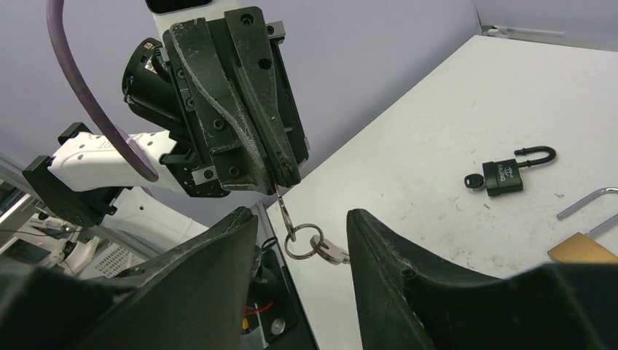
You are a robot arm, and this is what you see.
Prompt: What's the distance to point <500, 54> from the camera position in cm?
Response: approx. 70 cm

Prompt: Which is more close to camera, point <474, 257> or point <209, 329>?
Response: point <209, 329>

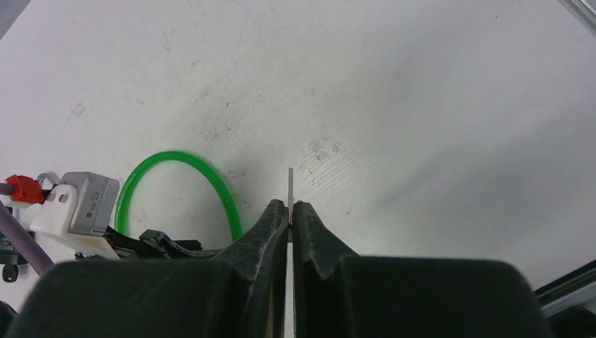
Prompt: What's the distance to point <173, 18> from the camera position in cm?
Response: approx. 40 cm

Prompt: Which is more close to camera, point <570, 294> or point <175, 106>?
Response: point <570, 294>

